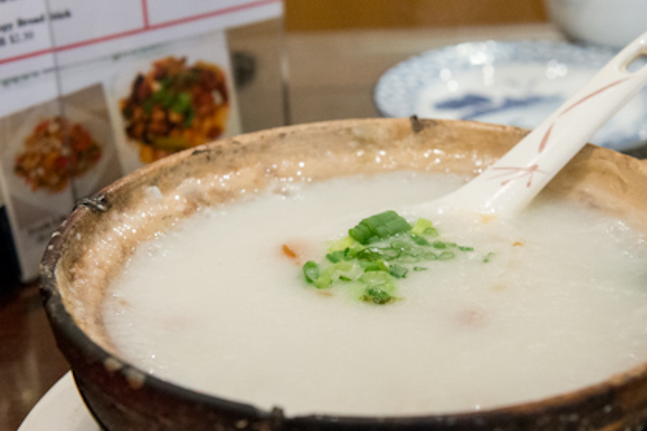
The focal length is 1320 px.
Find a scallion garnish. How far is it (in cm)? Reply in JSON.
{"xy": [380, 256], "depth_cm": 40.0}
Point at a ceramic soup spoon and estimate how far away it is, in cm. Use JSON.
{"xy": [565, 129], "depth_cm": 42.3}
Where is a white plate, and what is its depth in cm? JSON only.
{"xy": [523, 87], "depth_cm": 62.8}
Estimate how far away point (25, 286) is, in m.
0.493
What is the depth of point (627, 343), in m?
0.358
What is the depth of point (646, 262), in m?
0.392
